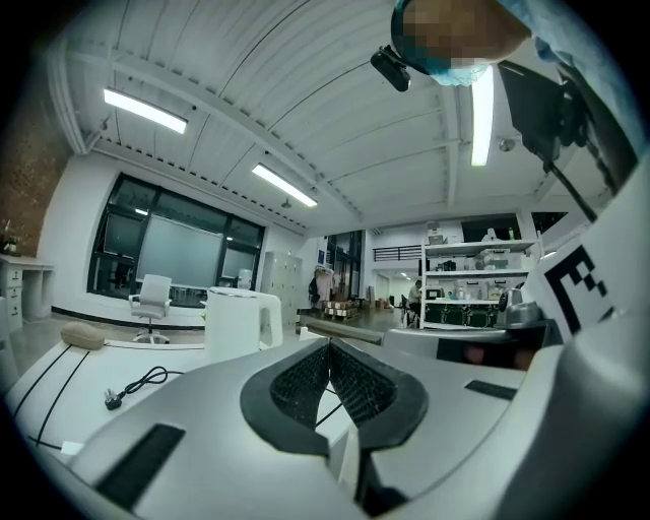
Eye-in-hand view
**Question:** Depth estimate for pixel 277,156, please. Use a full sentence.
**Answer:** The distance between the lens and pixel 277,156 is 170 cm.

**Question:** Any idea how far the kettle located at 240,322 is from pixel 204,169? Use a full sentence.
**Answer:** The distance from the kettle located at 240,322 to pixel 204,169 is 322 cm.

**Question:** How far into the scene is the kettle located at 240,322, counting from the camera? Use a full sentence.
**Answer:** Relative to the camera, the kettle located at 240,322 sits at a depth of 29 cm.

**Question:** Compute the depth of pixel 412,211 in camera coordinates. Use a full sentence.
**Answer:** Pixel 412,211 has a depth from the camera of 281 cm.

**Question:** Quick sanity check: pixel 436,199 more than 600 cm out from the camera? Reply YES or NO.
**Answer:** NO.

